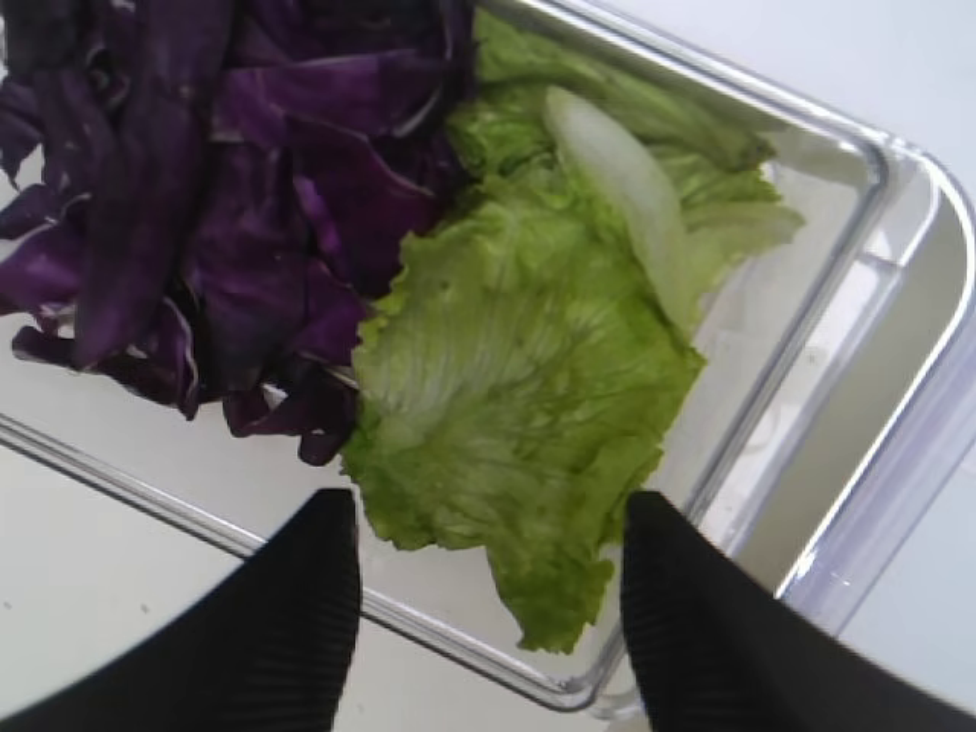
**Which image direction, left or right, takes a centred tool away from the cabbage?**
right

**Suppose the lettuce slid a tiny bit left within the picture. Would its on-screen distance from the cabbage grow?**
no

